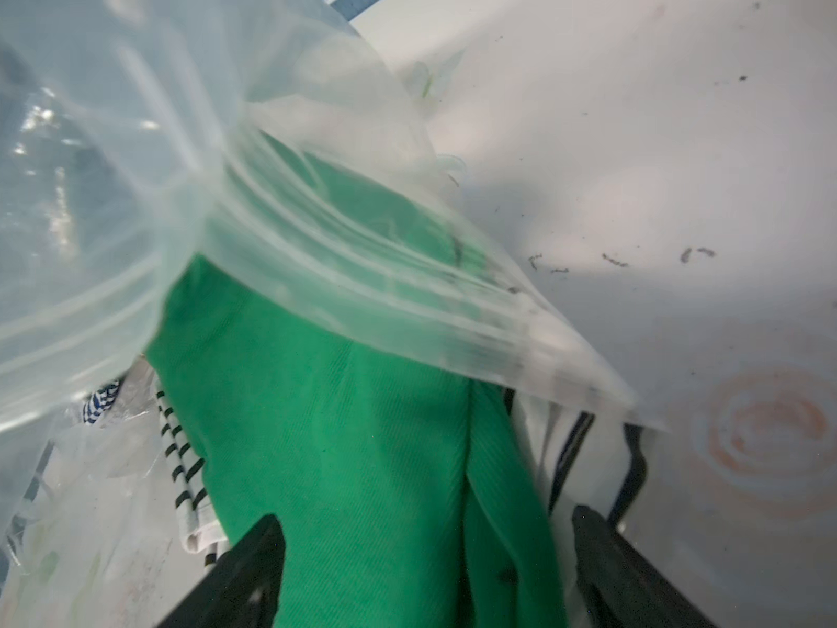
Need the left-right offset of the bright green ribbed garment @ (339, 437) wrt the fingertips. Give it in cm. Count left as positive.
3.7
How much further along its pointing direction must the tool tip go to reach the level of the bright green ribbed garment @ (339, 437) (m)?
0.051
